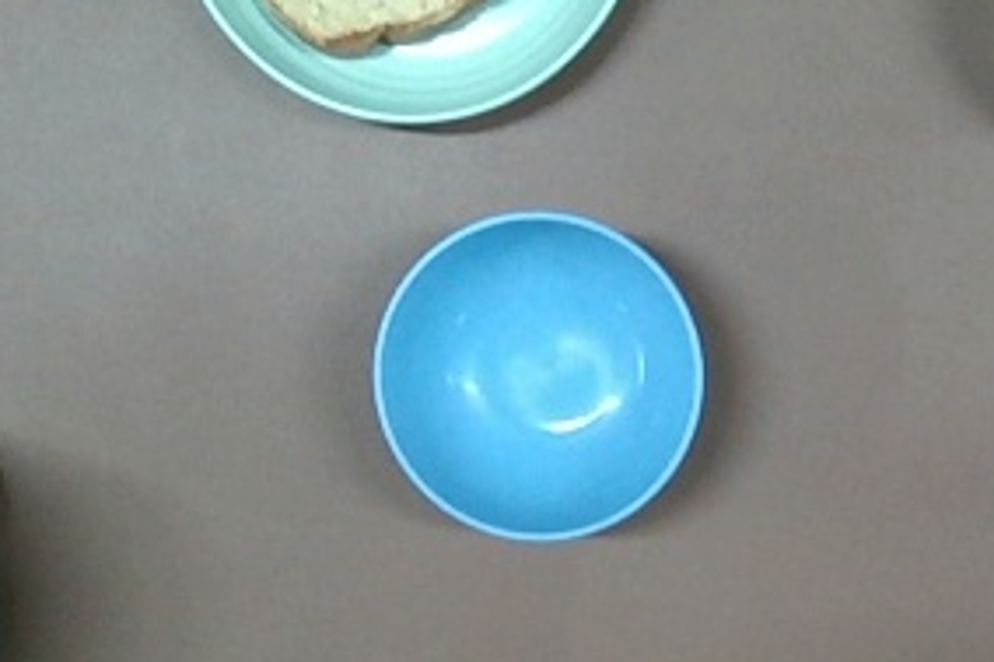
### How wide must the gripper open to fit around the blue bowl near column 537, row 362 in centimeters? No need to be exact.
14 centimeters.

### what depth is the blue bowl near column 537, row 362 at
I need it in centimeters. No need to be exact.
59 centimeters.

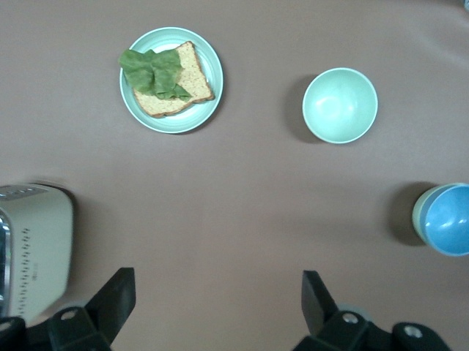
### How wide must the gripper open to fit around the green bowl near column 341, row 98 in centimeters? No need to be exact.
13 centimeters.

### what depth is the green bowl near column 341, row 98 at
I need it in centimeters. No need to be exact.
55 centimeters.

